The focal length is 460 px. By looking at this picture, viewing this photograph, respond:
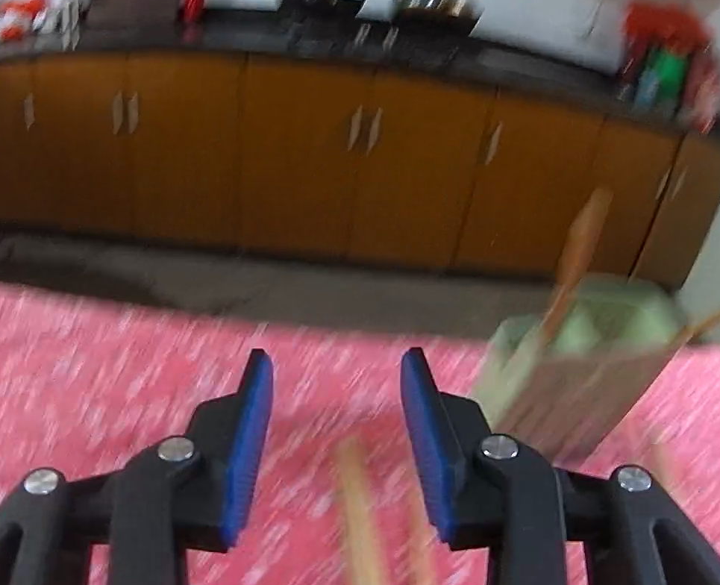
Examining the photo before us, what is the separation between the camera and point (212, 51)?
1.171 metres

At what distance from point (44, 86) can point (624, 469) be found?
1.723 meters

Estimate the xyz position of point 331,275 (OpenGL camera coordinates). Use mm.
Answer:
(-101, 60, -1643)

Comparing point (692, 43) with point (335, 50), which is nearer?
point (335, 50)

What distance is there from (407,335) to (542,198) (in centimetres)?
67.5

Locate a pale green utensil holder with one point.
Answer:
[580,361]

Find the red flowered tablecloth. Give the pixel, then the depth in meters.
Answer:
[42,436], 0.284 meters

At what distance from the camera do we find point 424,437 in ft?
0.302

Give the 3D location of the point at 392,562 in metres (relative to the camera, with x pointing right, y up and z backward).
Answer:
(0.024, -0.182, -0.270)

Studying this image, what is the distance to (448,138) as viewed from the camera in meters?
1.369

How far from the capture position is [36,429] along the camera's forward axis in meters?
0.286

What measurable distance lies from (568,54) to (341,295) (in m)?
1.475

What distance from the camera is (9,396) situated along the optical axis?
300 millimetres

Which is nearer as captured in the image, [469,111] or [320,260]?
[469,111]

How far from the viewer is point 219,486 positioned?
71mm

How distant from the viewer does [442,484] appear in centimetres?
7.6

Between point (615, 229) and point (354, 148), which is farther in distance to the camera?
point (615, 229)

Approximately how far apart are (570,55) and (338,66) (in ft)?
3.929

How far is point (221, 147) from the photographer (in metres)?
1.356
